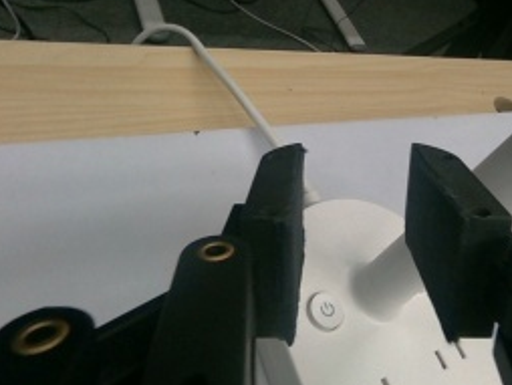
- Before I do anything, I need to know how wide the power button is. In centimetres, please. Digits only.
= 1.6
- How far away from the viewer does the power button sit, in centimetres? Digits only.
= 18.1
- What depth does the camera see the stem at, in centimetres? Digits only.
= 17.4
